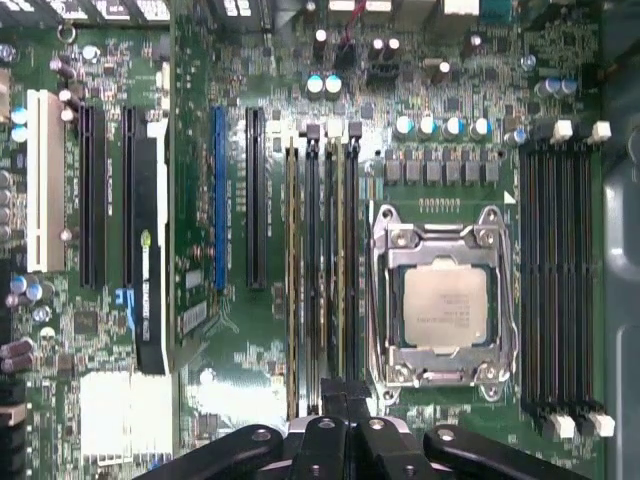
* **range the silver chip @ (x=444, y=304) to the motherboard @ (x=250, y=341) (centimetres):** 10
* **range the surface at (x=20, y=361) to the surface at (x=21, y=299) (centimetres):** 3
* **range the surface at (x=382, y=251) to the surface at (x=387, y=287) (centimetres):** 2
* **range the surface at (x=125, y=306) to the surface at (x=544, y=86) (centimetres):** 24
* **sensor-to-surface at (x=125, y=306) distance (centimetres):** 20
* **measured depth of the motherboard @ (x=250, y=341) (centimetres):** 20
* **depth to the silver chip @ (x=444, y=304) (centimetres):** 20
